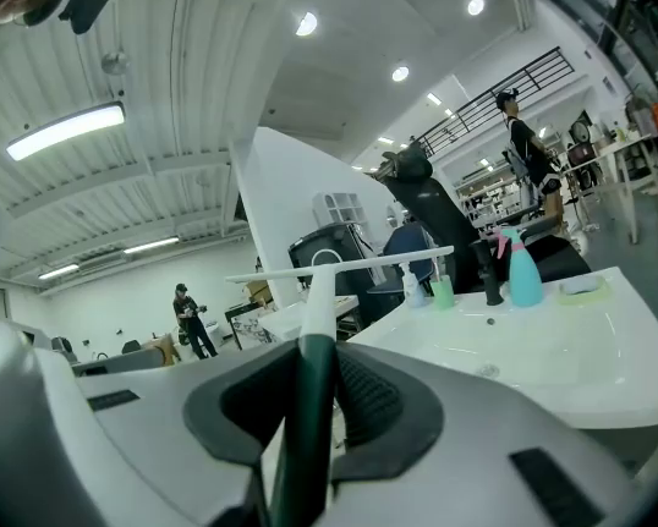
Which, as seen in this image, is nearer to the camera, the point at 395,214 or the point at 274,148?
the point at 274,148

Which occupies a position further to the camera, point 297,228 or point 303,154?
point 303,154

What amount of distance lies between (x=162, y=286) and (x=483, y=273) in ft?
17.589

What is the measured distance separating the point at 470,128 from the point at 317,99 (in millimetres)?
4347

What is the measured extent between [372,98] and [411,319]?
661.0 centimetres

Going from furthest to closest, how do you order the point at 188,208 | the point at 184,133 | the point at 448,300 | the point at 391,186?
the point at 188,208, the point at 184,133, the point at 391,186, the point at 448,300

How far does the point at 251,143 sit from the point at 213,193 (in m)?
1.580

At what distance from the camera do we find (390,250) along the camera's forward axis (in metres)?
1.528

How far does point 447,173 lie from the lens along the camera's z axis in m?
4.671

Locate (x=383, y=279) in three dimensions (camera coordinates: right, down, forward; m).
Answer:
(0.525, 0.155, 1.750)

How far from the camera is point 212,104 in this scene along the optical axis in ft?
4.112

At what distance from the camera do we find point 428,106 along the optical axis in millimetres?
4208

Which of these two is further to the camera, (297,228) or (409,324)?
(297,228)

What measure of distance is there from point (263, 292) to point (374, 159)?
6.174m

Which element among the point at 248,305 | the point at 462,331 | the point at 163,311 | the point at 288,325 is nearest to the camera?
the point at 462,331

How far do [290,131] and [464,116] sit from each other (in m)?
5.153

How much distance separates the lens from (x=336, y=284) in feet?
4.944

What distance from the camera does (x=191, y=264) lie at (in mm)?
3888

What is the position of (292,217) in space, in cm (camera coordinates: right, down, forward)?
(-55.2, -71.4, 274.2)

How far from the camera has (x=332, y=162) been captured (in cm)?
364.1

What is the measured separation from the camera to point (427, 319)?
512 millimetres

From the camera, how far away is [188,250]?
3818 millimetres

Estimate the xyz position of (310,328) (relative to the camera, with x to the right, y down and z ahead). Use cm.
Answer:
(-1.1, 3.9, 10.7)
